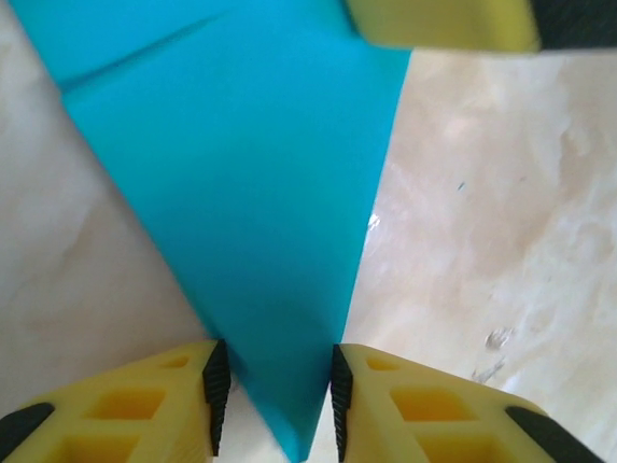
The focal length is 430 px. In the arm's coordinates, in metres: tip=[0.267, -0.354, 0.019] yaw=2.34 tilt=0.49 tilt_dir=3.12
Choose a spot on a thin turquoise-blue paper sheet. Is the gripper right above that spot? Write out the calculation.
Thin turquoise-blue paper sheet: at (225, 92)
Going straight down, the gripper lands at: (275, 359)
Gap right in the picture ≈ -0.010 m
Gap up in the picture ≈ 0.059 m
Picture right, in the arm's axes = (cos(yaw), sin(yaw)) = (cos(2.34), sin(2.34)) = (-0.696, 0.718)
Picture up, in the arm's axes = (-sin(yaw), cos(yaw)) = (-0.718, -0.696)
Move = gap right · picture right + gap up · picture up = -0.010 · (-0.696, 0.718) + 0.059 · (-0.718, -0.696) = (-0.035, -0.048) m
Goal = tip + move = (0.267, -0.354) + (-0.035, -0.048) = (0.232, -0.402) m
Length of the move = √((-0.035)² + (-0.048)²) = 0.059 m
Lined up (within 0.02 m)? 0.059 ≥ 0.02, so no
